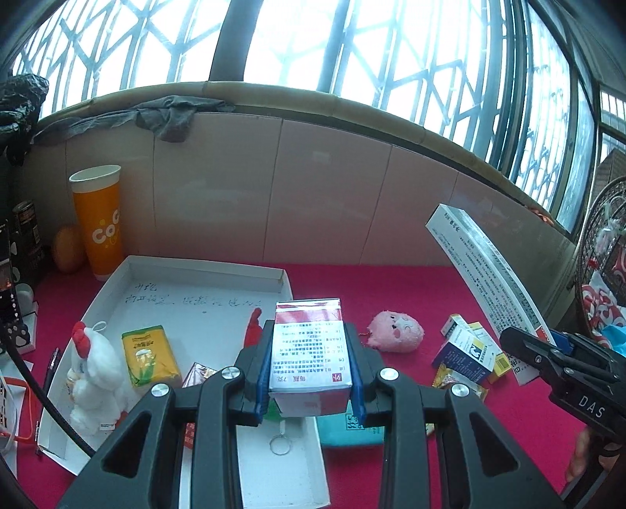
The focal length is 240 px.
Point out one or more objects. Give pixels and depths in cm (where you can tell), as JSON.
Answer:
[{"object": "white cardboard tray", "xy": [204, 270], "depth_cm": 32.6}, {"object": "yellow-green pack", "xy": [149, 354], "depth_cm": 18.5}, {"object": "teal box", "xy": [348, 429], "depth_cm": 17.7}, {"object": "pink plush", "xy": [395, 331], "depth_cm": 28.3}, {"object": "orange cup", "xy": [100, 219]}, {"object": "white plush chicken", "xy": [92, 368]}]

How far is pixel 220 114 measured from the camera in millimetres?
283

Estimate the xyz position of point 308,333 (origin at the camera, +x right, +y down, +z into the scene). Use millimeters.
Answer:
(-1, 29, 103)

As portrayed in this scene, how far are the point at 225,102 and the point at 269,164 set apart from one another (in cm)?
12.8

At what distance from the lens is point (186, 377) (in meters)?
0.21

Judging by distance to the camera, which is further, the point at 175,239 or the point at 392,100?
the point at 392,100

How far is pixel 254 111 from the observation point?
31.9 centimetres

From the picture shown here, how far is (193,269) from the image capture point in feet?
1.06

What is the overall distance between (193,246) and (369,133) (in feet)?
1.23

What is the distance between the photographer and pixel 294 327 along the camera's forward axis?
0.346ft

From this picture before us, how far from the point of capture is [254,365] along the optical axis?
84 millimetres

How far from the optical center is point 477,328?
33.4 centimetres

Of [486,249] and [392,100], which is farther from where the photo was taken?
[392,100]

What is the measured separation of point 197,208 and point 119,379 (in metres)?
0.29

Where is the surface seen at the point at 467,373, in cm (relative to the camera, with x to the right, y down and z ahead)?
(20.7, 14.1, 24.4)

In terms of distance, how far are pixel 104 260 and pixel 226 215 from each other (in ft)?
0.70

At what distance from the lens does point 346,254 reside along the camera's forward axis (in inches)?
18.50

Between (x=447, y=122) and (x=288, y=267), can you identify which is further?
(x=447, y=122)
